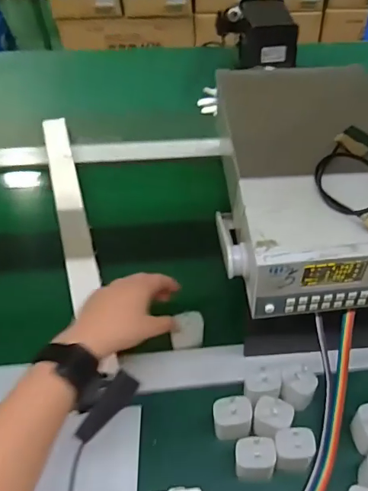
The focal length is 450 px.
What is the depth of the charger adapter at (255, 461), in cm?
46.7
